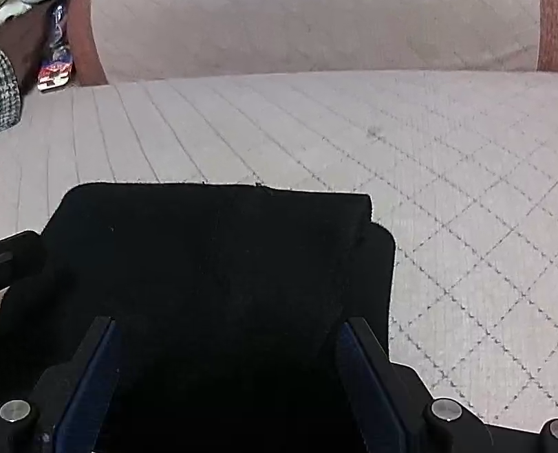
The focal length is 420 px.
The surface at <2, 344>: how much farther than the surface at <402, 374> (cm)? 8.8 cm.
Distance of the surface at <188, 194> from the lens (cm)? 20.9 cm.
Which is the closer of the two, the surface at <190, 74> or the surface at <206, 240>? The surface at <206, 240>.
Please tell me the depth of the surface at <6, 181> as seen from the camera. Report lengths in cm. 39.9 cm.
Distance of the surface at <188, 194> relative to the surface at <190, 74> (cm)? 41.4 cm.
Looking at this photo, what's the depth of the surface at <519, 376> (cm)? 17.6 cm.
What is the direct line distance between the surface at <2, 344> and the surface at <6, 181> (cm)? 29.2 cm.
